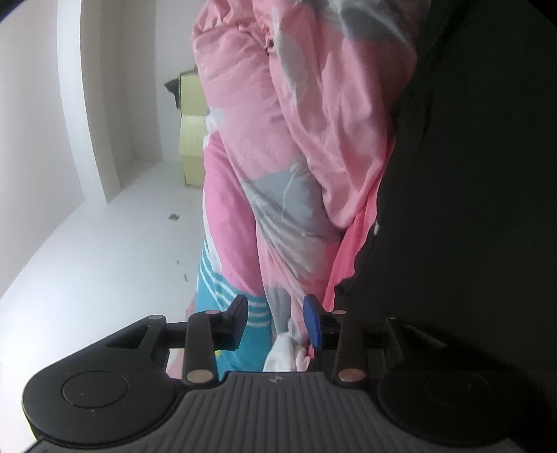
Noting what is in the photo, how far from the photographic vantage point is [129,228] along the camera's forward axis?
71.58 inches

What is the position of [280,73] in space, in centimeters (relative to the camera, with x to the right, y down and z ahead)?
(0.4, -21.3, 28.4)

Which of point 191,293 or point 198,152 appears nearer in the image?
point 191,293

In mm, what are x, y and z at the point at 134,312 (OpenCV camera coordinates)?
(-859, 431, 1346)

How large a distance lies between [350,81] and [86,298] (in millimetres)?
1828

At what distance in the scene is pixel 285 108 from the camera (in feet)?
1.00

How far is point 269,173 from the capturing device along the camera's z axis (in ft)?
1.17

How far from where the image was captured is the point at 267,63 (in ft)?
1.04

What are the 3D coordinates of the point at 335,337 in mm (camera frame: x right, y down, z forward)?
(21, 35, 88)

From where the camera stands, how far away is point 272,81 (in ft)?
1.04

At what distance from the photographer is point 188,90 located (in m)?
1.66

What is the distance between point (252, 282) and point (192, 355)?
432mm

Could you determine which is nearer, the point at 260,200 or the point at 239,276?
the point at 260,200

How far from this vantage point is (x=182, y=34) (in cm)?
163.1

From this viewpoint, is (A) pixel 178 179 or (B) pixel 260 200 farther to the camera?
(A) pixel 178 179

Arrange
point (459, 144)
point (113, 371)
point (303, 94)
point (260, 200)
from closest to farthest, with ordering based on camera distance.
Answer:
point (113, 371)
point (459, 144)
point (303, 94)
point (260, 200)

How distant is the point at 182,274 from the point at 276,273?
1333 millimetres

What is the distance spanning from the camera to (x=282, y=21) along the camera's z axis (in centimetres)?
15.5

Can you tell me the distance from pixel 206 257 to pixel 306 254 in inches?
13.23

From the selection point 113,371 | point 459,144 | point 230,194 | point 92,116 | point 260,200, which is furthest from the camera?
point 92,116

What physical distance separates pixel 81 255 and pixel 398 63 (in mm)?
2137

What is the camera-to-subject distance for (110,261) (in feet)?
5.18

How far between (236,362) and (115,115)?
8.486 ft
